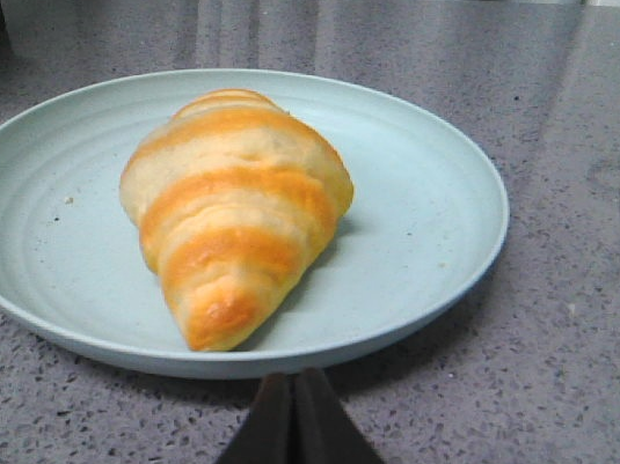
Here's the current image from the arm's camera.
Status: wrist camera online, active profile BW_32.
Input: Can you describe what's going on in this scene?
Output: A croissant-shaped pastry with golden-brown bands sits on a round, pale plate. The plate rests on a speckled grey surface, and the dark tips of a gripper show at the bottom edge.
Input: Is the bread at pixel (233,208) farther from the camera than the whole plate at pixel (424,204), or is it the other way around?
Output: the whole plate
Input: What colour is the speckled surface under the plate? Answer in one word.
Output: Grey
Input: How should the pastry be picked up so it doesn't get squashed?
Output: Gently, with a light grip.
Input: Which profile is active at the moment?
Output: The active profile is BW_32.
Input: What's the minimum gripper opening that fits around the bread at pixel (233,208) in cm?
Output: about 7.5 cm
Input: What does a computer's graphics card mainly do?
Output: It renders images for display.
